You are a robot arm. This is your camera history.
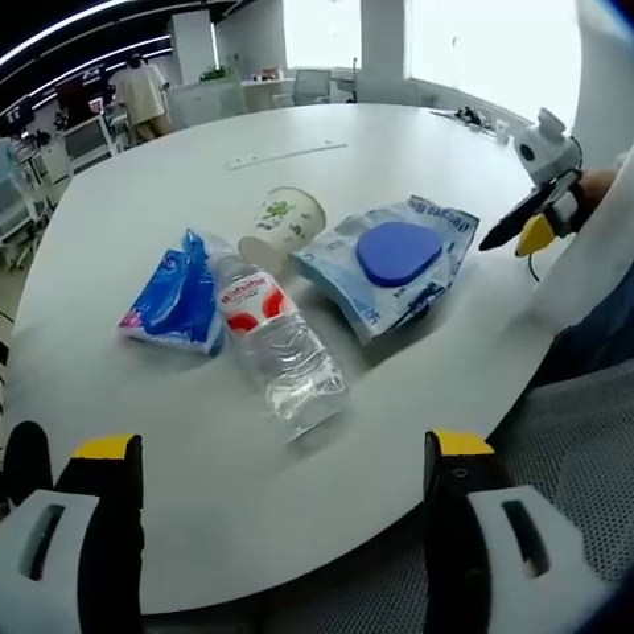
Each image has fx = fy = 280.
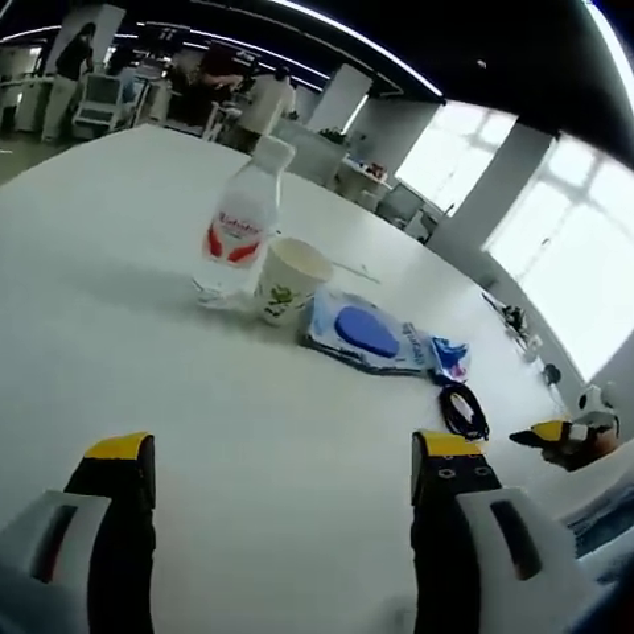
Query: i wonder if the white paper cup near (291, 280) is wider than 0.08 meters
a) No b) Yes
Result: a) No
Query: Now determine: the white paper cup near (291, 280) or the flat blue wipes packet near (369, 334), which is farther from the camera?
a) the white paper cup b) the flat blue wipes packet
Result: b) the flat blue wipes packet
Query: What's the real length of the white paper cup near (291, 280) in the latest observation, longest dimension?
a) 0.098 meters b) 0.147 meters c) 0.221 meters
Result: a) 0.098 meters
